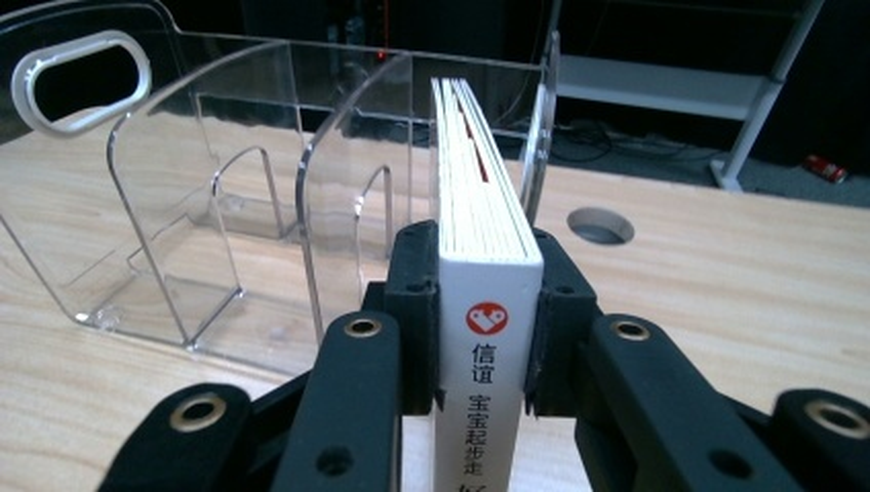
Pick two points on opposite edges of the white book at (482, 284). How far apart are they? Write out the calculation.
Real size ≈ 1.7 cm
Edge pixels: (441, 285), (541, 284)
Size in the image = √((541 - 441)² + (285 - 284)²) = 100 px
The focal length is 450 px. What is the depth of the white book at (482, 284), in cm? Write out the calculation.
Depth = focal length × real size / size in the image = 450 × 1.7 / 100 = 7.7 cm
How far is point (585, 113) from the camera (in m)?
2.010
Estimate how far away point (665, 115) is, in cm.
191.1
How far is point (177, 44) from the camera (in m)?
0.280
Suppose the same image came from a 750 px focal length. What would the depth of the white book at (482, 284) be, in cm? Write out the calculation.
Depth = focal length × real size / size in the image = 750 × 1.7 / 100 = 12.8 cm
